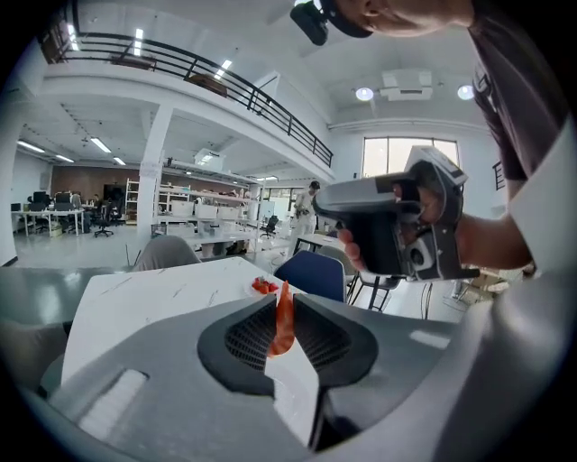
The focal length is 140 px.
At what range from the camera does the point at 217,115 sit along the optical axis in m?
1.680

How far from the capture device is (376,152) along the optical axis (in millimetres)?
4044

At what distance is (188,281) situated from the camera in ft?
1.390

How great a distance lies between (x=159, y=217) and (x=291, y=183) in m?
5.461

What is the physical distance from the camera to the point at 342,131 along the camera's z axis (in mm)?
4551

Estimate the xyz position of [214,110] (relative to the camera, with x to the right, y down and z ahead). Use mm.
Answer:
(-1129, -1892, 1611)

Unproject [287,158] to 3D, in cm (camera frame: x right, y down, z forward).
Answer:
(5.7, -172.8, 311.4)

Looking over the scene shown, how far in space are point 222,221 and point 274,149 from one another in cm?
188.0

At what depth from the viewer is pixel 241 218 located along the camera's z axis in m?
2.565

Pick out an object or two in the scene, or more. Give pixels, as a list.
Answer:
- shrimp (284,317)

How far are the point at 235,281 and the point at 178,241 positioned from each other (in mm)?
528

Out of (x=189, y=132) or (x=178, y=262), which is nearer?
(x=178, y=262)

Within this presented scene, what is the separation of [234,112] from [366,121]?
14.666 ft

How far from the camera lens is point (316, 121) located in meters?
4.008

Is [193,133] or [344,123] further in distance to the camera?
[344,123]

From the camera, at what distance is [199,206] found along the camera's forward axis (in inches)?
76.76

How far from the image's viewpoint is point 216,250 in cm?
258.4

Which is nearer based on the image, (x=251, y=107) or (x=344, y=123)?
(x=251, y=107)
